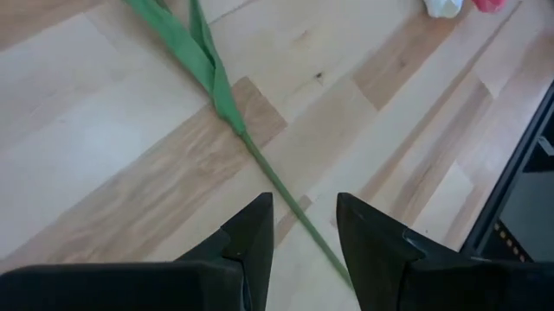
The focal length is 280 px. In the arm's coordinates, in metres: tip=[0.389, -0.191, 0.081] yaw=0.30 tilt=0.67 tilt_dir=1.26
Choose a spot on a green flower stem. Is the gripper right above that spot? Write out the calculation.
Green flower stem: at (277, 180)
Where the gripper would land: (244, 208)
Error right in the image ≈ 0.022 m
Error up in the image ≈ 0.018 m
Image right, in the arm's axes = (cos(yaw), sin(yaw)) = (cos(0.30), sin(0.30)) = (0.955, 0.296)
Image up, in the arm's axes = (-sin(yaw), cos(yaw)) = (-0.296, 0.955)
Move = error right · image right + error up · image up = 0.022 · (0.955, 0.296) + 0.018 · (-0.296, 0.955) = (0.016, 0.024) m
Target = tip + move = (0.389, -0.191) + (0.016, 0.024) = (0.405, -0.167) m
Distance to move = √(0.016² + 0.024²) = 0.029 m
Lined up (within 0.02 m)? 0.029 ≥ 0.02, so no
